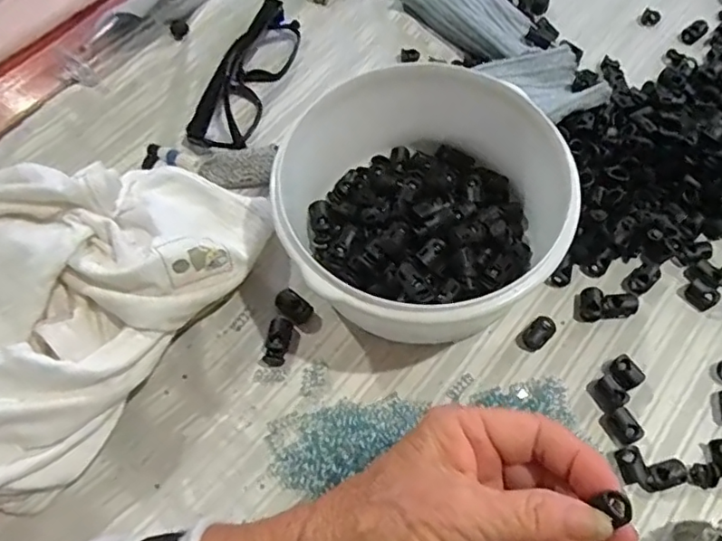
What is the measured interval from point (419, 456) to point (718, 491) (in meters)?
0.186

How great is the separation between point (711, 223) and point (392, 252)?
0.213m

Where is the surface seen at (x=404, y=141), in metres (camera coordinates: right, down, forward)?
(0.030, -0.087, 0.389)

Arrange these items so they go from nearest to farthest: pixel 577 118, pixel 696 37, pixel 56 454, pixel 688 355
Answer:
pixel 56 454, pixel 688 355, pixel 577 118, pixel 696 37

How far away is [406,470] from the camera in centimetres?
22.5

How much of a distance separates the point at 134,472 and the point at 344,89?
0.244m

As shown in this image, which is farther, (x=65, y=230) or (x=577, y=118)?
(x=577, y=118)

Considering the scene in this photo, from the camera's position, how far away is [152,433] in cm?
32.8

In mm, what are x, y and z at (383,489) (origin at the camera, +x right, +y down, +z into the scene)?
(9, 86, 219)

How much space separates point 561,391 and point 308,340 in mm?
152

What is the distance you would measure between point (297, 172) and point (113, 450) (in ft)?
0.612

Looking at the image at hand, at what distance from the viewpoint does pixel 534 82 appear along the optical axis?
38.9 cm

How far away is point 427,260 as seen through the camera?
33.5 centimetres

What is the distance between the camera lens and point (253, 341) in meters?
0.349

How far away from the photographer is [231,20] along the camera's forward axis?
0.457 m

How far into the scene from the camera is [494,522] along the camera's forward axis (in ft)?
0.672

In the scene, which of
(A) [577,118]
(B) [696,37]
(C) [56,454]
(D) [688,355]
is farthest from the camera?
(B) [696,37]

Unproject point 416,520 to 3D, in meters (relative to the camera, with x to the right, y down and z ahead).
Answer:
(0.021, 0.093, 0.207)

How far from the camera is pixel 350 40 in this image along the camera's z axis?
462mm

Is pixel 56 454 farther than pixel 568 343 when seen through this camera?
No

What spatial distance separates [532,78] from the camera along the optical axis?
391mm

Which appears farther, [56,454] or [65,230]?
[65,230]

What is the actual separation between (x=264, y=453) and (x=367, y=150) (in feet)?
0.662
